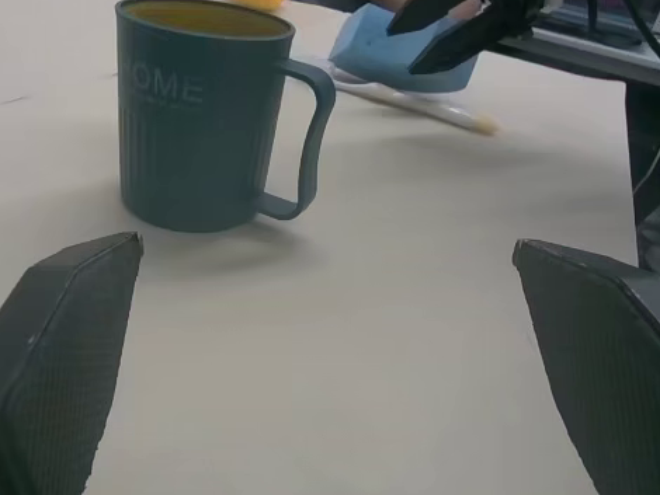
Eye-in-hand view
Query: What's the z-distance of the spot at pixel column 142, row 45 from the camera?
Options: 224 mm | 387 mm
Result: 224 mm
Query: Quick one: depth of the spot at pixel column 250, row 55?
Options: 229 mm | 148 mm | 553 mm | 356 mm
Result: 229 mm
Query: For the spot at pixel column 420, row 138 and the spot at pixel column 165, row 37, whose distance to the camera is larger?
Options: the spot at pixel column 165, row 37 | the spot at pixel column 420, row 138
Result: the spot at pixel column 420, row 138
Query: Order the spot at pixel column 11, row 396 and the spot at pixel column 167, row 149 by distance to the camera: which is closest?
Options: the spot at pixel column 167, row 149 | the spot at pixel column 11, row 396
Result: the spot at pixel column 11, row 396
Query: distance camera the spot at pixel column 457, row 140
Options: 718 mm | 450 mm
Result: 450 mm
